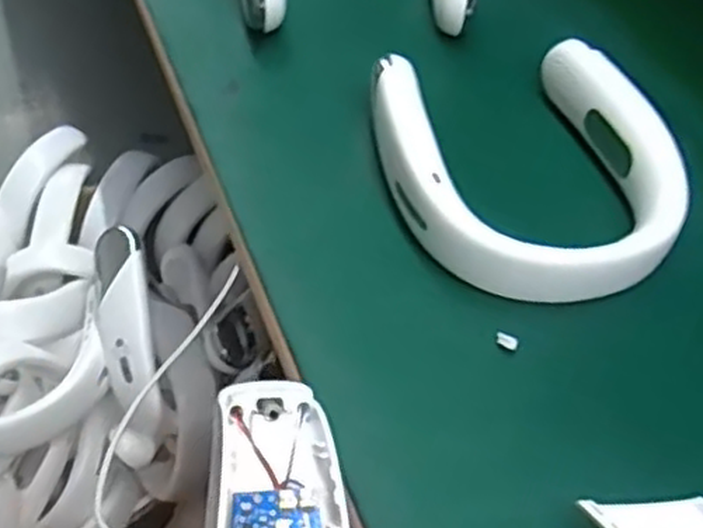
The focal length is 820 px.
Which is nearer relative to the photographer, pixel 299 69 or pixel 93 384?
pixel 299 69

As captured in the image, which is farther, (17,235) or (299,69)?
(17,235)

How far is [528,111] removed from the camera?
0.675m

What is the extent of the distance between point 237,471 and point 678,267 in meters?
0.396

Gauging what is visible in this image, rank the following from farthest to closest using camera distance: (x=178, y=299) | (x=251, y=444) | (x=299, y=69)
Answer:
(x=178, y=299), (x=299, y=69), (x=251, y=444)

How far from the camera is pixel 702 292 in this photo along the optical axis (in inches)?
23.32

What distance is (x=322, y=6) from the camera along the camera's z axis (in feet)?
2.326

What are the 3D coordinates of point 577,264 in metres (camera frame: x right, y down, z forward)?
(0.136, 0.000, 0.514)

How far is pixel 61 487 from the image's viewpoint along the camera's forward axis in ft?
2.759

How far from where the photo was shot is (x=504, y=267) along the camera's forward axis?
1.702ft

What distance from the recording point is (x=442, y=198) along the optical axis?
512 millimetres

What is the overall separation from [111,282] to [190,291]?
161 mm

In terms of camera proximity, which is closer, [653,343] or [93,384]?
[653,343]

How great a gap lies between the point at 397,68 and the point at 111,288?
37.1cm

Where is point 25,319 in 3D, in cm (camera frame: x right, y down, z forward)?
(-33.2, 5.7, 82.2)

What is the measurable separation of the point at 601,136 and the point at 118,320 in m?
0.463

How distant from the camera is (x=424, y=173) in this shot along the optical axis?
0.514 m

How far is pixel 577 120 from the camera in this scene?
1.991ft

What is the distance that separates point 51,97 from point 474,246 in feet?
4.858

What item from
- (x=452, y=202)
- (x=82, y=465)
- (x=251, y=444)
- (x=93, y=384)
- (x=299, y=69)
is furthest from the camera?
(x=82, y=465)

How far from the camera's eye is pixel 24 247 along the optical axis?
0.913m

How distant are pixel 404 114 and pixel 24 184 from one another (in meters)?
0.584

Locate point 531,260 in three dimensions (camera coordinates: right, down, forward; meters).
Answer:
(0.109, -0.003, 0.516)
